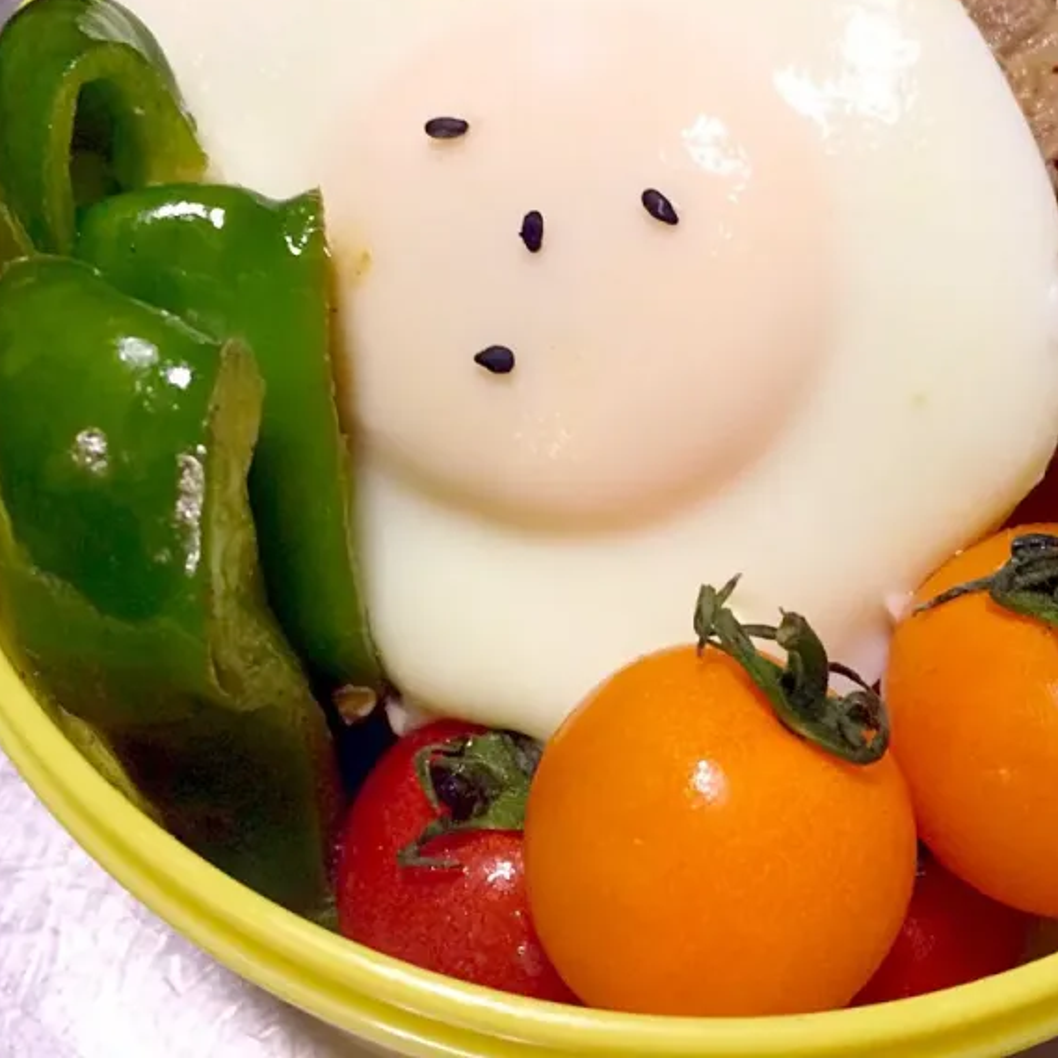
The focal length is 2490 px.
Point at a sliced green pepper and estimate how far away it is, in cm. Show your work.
Location: (147, 566)
Opposite edges: (30, 259), (304, 912)
Size in the image = √((304 - 30)² + (912 - 259)²) = 708 px
True size ≈ 4.9 cm
Distance from the camera = focal length × true size / size in the image = 2490 × 4.9 / 708 = 17.2 cm
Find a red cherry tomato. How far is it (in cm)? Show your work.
Location: (450, 869)
Opposite edges: (421, 727), (473, 980)
Size in the image = √((473 - 421)² + (980 - 727)²) = 258 px
True size ≈ 1.9 cm
Distance from the camera = focal length × true size / size in the image = 2490 × 1.9 / 258 = 18.3 cm
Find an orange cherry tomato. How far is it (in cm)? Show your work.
Location: (713, 848)
Opposite edges: (542, 770), (895, 934)
Size in the image = √((895 - 542)² + (934 - 770)²) = 389 px
True size ≈ 2.7 cm
Distance from the camera = focal length × true size / size in the image = 2490 × 2.7 / 389 = 17.3 cm
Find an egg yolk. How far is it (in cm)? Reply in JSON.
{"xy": [577, 261], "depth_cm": 18.8}
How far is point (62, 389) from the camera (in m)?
0.169
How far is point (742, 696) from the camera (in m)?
0.174
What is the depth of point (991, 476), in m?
0.195
